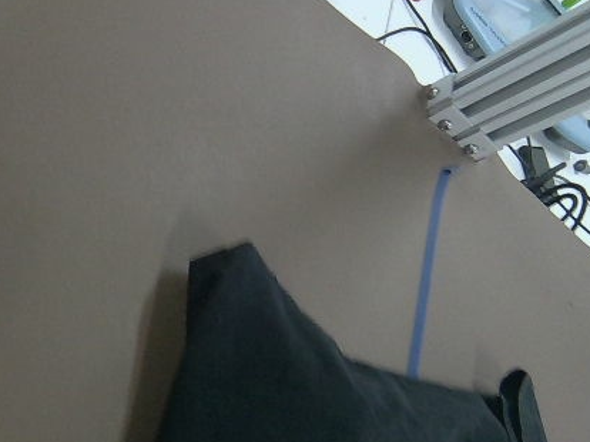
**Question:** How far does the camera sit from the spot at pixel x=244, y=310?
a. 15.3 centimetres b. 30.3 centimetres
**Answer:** b

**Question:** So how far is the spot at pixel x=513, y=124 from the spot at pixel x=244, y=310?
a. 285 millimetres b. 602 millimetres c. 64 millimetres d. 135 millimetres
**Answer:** a

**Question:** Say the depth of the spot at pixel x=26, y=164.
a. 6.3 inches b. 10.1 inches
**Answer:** b

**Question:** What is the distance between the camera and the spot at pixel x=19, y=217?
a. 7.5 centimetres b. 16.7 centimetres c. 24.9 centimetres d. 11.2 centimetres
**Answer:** c

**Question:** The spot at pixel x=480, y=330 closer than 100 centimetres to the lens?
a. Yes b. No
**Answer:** a

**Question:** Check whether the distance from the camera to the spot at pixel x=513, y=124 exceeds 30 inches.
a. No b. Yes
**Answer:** a

